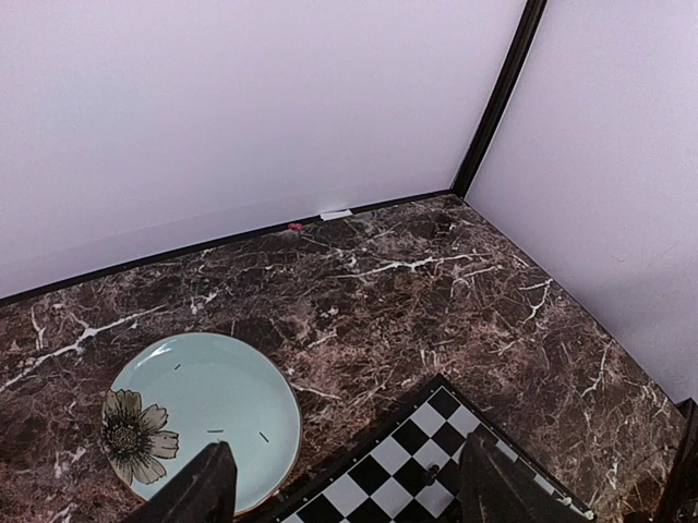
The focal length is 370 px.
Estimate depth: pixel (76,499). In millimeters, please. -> I'd estimate 237 mm.
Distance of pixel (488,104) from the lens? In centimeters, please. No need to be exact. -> Approximately 74 cm.
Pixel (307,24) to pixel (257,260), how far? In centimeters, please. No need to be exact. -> ~33 cm
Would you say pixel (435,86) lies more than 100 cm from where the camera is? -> no
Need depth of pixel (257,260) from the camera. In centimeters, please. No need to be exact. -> 52 cm.
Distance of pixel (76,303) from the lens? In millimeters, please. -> 391 mm, roughly.
